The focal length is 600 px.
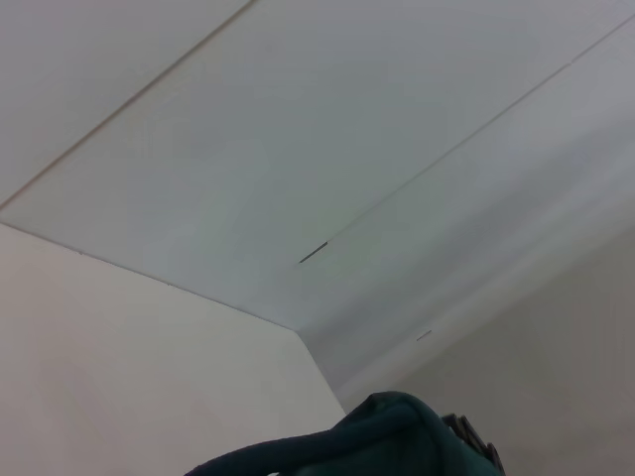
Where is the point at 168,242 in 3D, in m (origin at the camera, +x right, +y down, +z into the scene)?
(-0.132, 0.002, 0.559)

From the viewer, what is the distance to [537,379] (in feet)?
4.941

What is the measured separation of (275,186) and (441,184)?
264 mm

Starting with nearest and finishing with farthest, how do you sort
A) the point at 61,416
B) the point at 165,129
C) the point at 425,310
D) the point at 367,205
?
the point at 61,416 < the point at 165,129 < the point at 367,205 < the point at 425,310

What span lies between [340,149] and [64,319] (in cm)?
28.2

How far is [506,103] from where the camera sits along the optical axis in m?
0.663

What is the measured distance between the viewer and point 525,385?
1.512m

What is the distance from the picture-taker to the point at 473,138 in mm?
690

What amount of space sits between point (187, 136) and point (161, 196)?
2.69 inches

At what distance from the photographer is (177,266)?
60.1 cm

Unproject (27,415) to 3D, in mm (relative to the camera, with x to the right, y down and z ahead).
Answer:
(-162, 99, 348)

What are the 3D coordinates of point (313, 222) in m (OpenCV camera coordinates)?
(0.002, -0.020, 0.661)

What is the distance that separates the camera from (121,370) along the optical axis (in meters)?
0.462

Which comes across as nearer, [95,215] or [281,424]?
[95,215]

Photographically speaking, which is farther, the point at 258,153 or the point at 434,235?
the point at 434,235

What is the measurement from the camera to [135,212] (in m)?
0.501

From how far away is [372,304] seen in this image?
98.4 cm

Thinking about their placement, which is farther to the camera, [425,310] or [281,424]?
[425,310]

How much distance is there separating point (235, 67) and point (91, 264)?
0.719 feet

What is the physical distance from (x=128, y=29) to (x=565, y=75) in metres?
0.508

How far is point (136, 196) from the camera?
48.5 centimetres

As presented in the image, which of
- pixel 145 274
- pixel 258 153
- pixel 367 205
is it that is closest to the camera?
pixel 258 153

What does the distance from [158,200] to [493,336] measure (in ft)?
4.076
